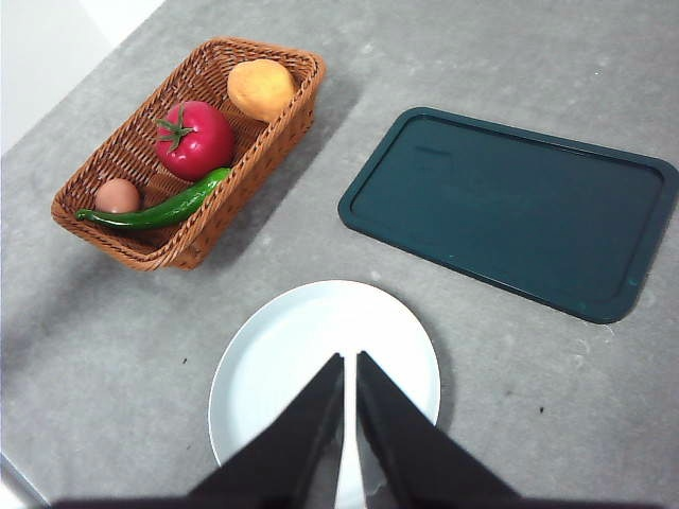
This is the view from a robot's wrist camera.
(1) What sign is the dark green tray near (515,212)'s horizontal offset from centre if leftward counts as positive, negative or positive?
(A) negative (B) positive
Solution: (A) negative
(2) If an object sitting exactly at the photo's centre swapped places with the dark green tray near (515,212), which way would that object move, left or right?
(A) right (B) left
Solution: (A) right
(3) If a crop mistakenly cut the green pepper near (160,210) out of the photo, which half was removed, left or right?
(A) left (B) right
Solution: (A) left
